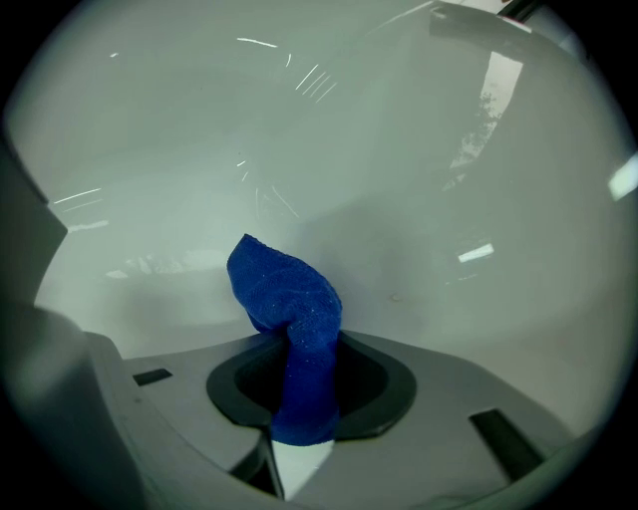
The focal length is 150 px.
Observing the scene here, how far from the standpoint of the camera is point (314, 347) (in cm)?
7.9

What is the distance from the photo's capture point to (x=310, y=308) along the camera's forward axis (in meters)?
0.09

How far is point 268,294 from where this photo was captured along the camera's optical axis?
0.304 ft

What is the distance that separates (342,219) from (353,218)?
10 millimetres

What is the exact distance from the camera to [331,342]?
3.29 inches

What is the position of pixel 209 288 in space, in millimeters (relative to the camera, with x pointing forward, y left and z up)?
(163, 131, -44)

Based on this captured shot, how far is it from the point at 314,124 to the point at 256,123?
2.99 inches

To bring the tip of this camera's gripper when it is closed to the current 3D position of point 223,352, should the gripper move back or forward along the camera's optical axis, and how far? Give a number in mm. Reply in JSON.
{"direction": "back", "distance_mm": 46}

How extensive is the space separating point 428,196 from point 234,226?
0.21m

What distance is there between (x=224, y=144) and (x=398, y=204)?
0.22 m

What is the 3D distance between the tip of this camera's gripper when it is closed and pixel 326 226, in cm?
9.1

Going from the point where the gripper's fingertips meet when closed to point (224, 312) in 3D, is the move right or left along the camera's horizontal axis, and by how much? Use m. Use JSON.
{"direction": "left", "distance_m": 0.106}

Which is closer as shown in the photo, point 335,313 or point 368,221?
point 335,313

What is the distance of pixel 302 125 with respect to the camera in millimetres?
133

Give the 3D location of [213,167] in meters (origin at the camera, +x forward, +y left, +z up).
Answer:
(0.162, 0.135, 0.114)

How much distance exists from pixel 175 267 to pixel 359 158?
0.825ft

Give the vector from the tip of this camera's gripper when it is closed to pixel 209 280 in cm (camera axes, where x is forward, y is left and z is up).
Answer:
(5.6, 12.4, 1.9)

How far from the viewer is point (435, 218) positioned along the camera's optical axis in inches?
4.79

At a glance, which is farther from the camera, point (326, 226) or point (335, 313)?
point (326, 226)

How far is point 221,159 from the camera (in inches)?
6.30

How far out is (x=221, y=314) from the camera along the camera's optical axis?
16.4 centimetres

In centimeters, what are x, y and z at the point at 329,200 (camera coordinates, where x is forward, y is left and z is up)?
(14.1, -1.4, 5.1)

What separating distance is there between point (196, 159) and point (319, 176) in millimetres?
168

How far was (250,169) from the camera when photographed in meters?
0.16
